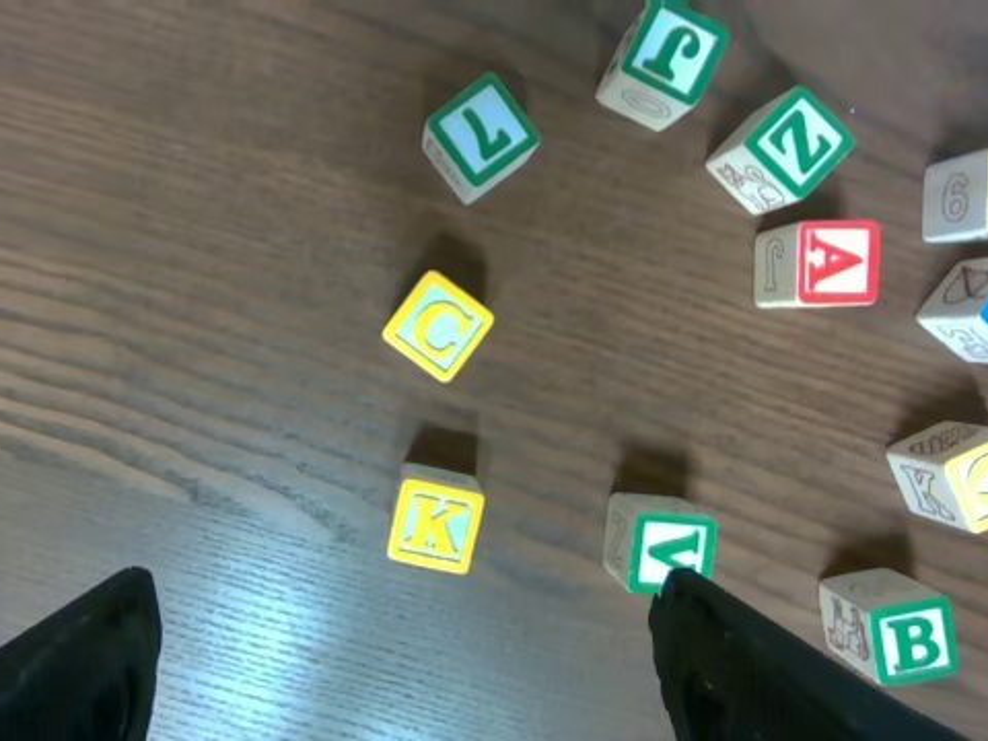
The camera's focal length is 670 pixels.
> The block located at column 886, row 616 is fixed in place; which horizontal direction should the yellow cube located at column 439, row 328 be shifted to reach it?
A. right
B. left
A.
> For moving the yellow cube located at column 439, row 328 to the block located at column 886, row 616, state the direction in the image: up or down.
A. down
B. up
A.
